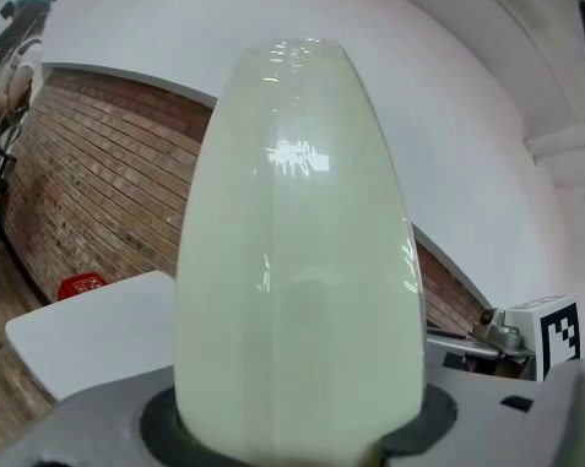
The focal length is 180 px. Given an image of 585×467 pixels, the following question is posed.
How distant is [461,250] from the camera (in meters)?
0.663

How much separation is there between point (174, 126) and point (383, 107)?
87.4 cm

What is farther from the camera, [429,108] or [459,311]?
[459,311]

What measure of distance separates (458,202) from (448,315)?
2.120ft

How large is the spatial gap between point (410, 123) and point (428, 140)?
0.357 feet

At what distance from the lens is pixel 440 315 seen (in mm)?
798

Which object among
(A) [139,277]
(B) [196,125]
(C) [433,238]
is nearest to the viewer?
(A) [139,277]

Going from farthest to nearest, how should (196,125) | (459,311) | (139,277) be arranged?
(459,311) > (196,125) > (139,277)

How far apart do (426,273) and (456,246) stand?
8.03 inches

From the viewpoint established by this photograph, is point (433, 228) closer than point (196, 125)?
Yes

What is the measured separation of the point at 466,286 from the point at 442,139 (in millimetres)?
751

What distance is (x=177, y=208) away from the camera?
0.697 metres

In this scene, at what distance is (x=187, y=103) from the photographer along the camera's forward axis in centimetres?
71.5

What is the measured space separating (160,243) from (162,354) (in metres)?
0.503

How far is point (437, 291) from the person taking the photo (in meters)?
0.794

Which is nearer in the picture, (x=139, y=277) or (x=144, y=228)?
(x=139, y=277)

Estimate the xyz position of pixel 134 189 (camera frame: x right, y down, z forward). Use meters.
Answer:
(-0.695, -0.216, 0.681)

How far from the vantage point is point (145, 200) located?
2.245 feet

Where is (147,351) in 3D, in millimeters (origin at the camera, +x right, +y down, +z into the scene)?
(-329, 251, 300)

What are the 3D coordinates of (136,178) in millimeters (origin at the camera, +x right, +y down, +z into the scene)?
(-686, -266, 684)

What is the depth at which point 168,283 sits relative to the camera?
24.59 inches

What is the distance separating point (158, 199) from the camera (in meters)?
0.691

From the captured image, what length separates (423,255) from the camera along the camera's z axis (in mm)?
782
